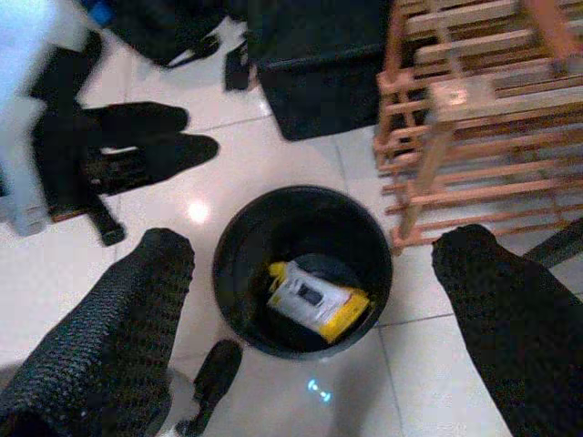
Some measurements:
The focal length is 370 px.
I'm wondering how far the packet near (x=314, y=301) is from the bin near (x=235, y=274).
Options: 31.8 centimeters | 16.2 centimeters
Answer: 16.2 centimeters
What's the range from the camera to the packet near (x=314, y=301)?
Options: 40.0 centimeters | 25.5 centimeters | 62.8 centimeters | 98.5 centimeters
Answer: 62.8 centimeters
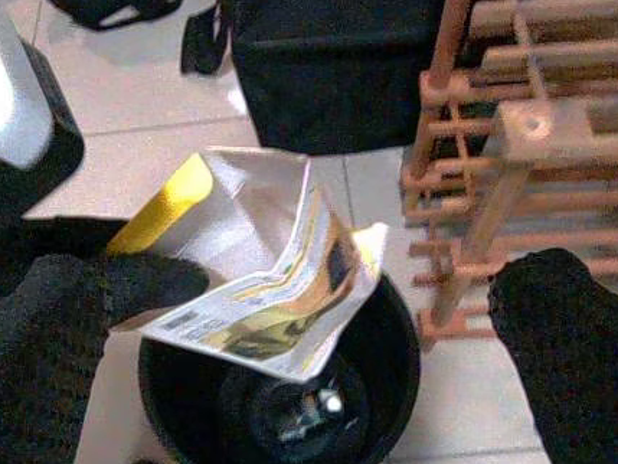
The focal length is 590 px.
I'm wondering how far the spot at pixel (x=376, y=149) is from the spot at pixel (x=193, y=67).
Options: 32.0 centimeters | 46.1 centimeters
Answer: 32.0 centimeters
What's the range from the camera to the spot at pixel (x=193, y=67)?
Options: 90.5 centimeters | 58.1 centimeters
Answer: 90.5 centimeters
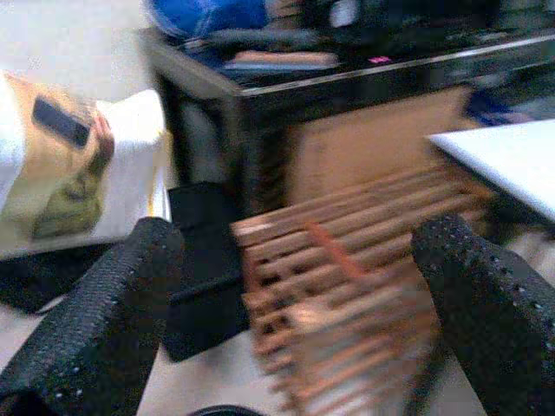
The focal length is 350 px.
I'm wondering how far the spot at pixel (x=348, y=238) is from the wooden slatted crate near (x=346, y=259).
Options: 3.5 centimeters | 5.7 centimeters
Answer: 5.7 centimeters
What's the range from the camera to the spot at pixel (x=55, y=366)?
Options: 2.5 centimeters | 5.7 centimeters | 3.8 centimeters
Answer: 5.7 centimeters
